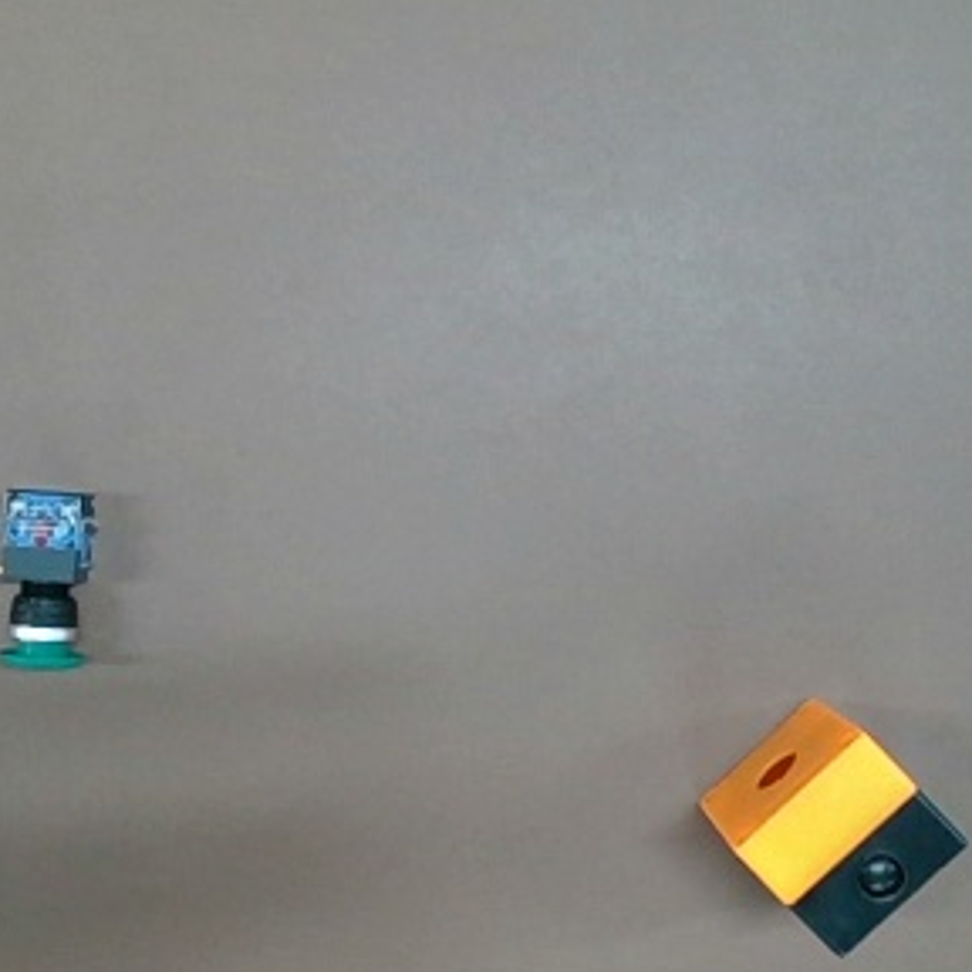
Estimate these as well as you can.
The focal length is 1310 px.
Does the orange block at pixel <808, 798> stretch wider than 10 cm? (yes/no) No
